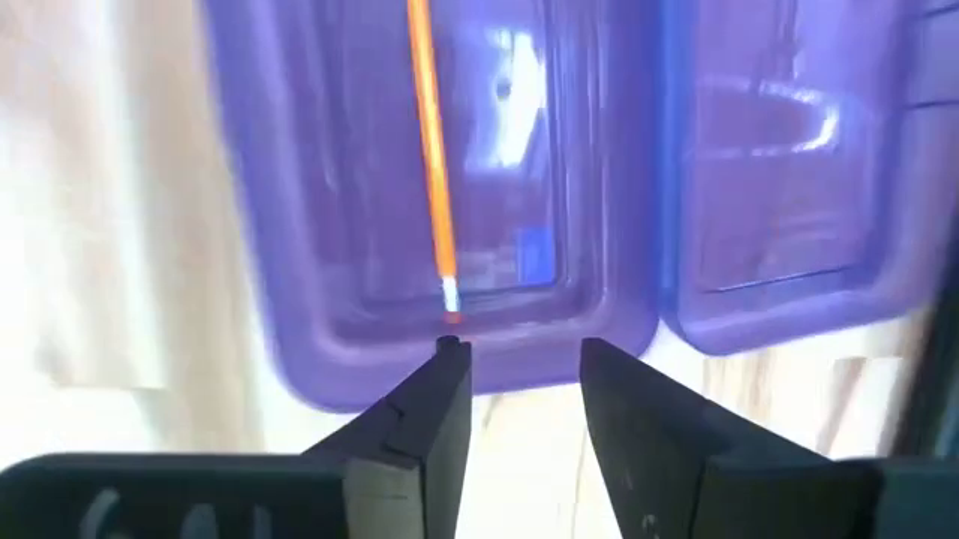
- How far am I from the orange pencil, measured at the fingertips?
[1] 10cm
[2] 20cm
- 1
